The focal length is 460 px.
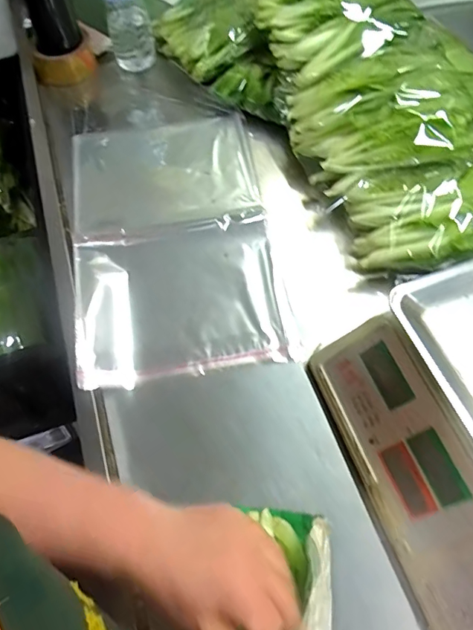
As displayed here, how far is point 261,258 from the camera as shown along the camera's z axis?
1.862 feet

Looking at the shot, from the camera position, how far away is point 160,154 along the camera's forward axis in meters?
0.67

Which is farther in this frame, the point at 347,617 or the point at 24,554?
the point at 347,617

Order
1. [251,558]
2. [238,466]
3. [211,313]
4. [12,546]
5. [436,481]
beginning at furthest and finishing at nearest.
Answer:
1. [211,313]
2. [238,466]
3. [436,481]
4. [251,558]
5. [12,546]

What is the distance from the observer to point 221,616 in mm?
320

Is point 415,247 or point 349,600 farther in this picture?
point 415,247

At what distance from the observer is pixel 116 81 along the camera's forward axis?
2.389 ft

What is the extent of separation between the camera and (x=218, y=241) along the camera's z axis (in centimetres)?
56.7

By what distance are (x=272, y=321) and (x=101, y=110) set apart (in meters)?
0.48

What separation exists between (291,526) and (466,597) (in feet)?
0.46

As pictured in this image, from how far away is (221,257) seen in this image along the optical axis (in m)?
0.56

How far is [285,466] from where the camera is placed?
0.47m

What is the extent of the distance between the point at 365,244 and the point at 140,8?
1.592ft

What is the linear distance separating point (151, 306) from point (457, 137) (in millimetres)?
390

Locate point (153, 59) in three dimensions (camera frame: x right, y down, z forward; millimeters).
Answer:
(-136, -422, 720)

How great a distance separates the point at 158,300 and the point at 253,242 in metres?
0.14

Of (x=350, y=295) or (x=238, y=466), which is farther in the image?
(x=350, y=295)

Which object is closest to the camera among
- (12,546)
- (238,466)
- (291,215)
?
(12,546)

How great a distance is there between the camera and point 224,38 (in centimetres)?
63.7

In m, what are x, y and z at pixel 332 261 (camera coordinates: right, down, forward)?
(0.125, -0.071, 0.597)

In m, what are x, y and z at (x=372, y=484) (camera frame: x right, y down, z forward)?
(0.124, 0.154, 0.438)

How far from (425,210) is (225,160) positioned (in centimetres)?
27.5

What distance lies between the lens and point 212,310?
538 millimetres
